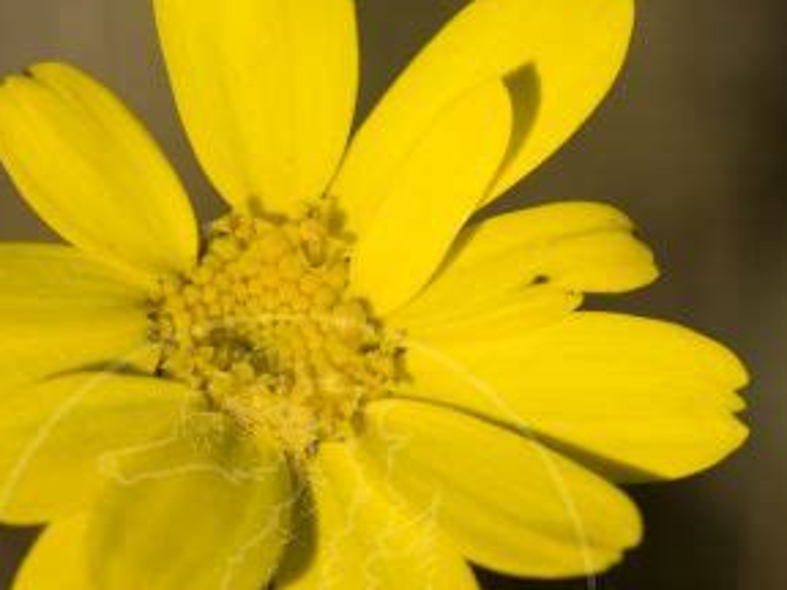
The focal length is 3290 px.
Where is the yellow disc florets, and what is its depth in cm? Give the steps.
Position in the image: (277, 329)
Edge pixels: (209, 230), (353, 427)
Size in pixels = sqrt((353 - 209)^2 + (427 - 230)^2) = 244 px
Actual size: about 1.1 cm
Depth = focal length * actual size / size in pixels = 3290 * 1.1 / 244 = 14.8 cm
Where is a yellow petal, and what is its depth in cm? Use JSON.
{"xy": [255, 25], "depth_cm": 14.4}
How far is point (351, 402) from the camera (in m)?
0.143
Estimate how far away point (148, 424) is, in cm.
13.9
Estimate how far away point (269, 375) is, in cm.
14.6
